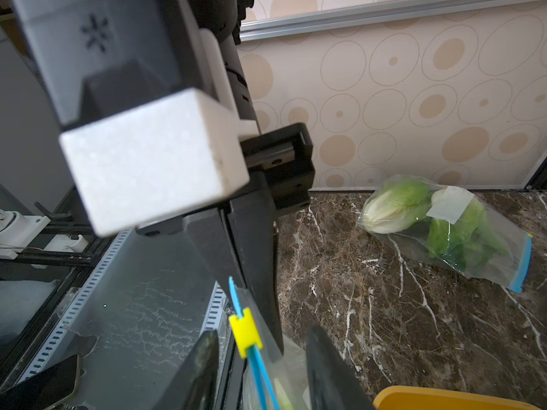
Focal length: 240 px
How much does the wrist need to advance for the fingertips to be even with the yellow tray at <402, 402>, in cm? Use a full sentence. The fingertips would draw level with the yellow tray at <402, 402> after a forward move of 14.1 cm.
Lining up with the yellow tray at <402, 402> — what's the left/right and up/down move for the gripper, in cm? Use a full sentence. Pointing the fingers straight at the yellow tray at <402, 402> calls for a shift of 21.5 cm right and 33.2 cm down.
